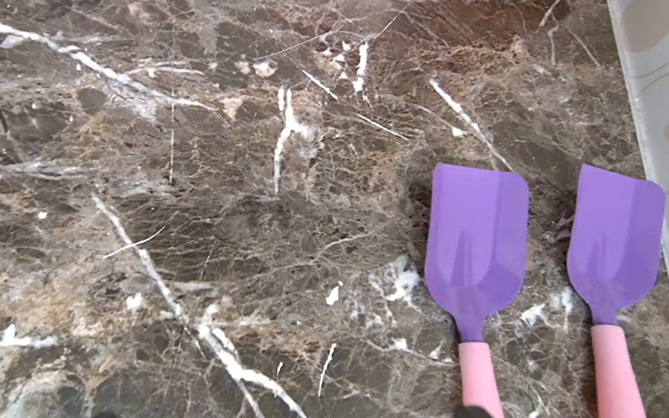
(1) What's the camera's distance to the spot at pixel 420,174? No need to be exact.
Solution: 30 cm
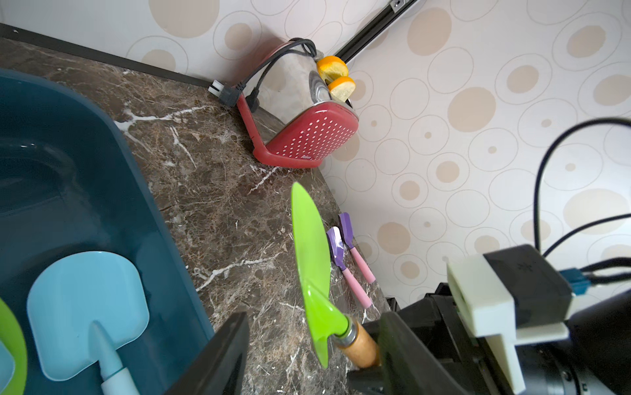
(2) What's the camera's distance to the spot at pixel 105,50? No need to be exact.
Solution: 33 cm
